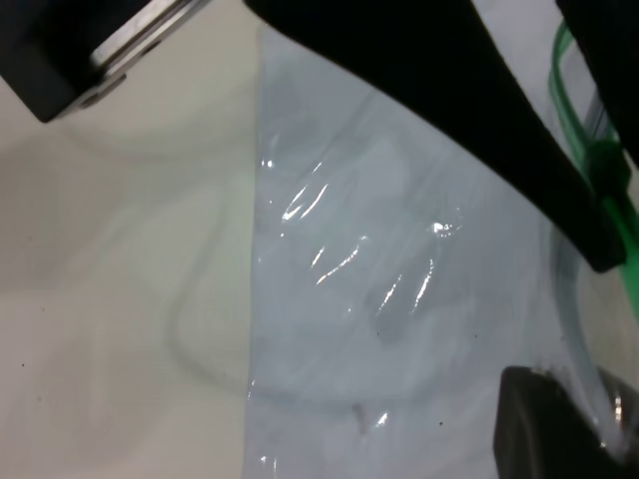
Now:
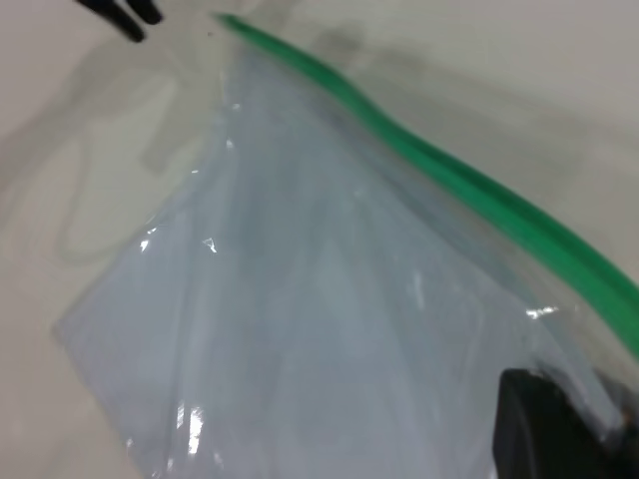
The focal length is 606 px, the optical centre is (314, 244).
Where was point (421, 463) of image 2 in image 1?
out of view
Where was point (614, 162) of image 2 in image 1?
out of view
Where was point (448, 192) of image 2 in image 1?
out of view
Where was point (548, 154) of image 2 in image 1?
out of view
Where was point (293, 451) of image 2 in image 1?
out of view
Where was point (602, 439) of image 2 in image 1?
on the gripper
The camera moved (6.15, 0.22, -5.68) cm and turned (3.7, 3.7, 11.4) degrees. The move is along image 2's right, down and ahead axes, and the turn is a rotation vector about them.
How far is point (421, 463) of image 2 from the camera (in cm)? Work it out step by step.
In image 1: out of view, so can't triangulate
Depth by eye: about 25.6 cm
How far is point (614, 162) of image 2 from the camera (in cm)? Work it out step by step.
In image 1: out of view, so can't triangulate
Depth by eye: about 27.0 cm
